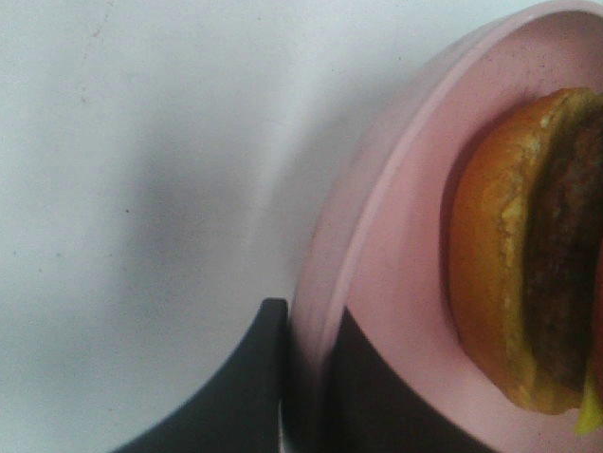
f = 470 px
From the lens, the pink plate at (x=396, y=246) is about 0.14 m away.
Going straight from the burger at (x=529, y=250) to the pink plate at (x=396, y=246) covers 0.04 m.
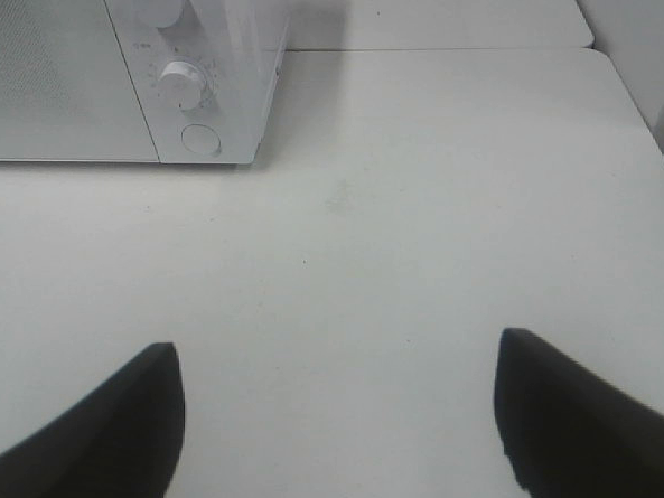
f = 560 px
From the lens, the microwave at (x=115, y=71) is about 0.47 m away.
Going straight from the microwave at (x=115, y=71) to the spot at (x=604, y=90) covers 0.53 m.
